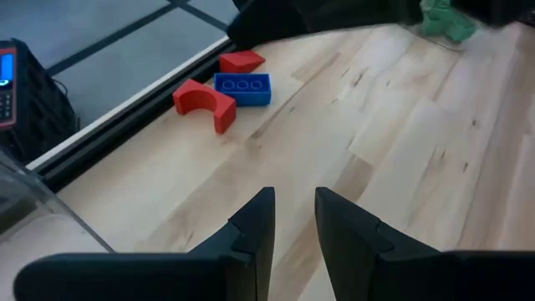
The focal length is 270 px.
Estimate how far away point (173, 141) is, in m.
0.285
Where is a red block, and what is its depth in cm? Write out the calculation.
Pixel: (194, 96)
Edge pixels: (176, 91), (233, 120)
Size in the image = sqrt((233 - 176)^2 + (120 - 91)^2) = 64 px
Actual size ≈ 6.7 cm
Depth = focal length * actual size / size in the image = 270 * 6.7 / 64 = 28.3 cm
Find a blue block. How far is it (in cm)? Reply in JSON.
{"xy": [247, 87], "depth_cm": 32.3}
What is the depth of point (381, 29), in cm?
43.9
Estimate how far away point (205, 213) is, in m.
0.247
